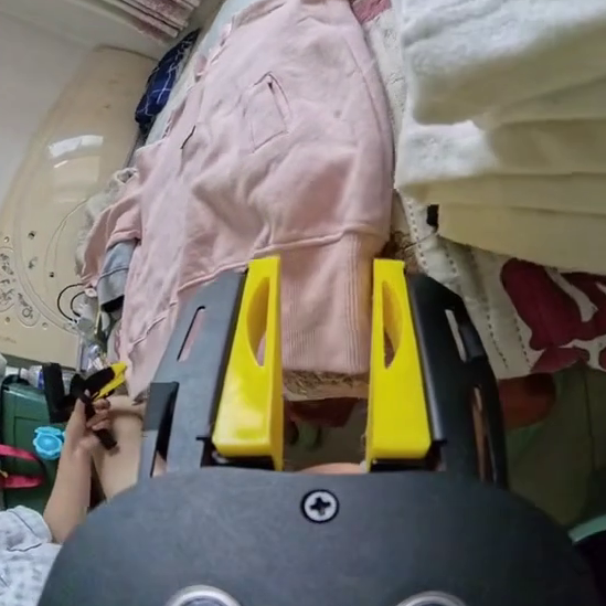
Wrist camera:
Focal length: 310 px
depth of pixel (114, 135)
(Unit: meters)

2.226 m

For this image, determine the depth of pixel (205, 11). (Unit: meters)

1.990 m

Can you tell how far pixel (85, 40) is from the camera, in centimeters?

207.6 cm

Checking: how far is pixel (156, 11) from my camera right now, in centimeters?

187.4 cm

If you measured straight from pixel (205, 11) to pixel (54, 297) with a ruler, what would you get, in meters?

2.732 m

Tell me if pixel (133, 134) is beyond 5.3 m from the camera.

no

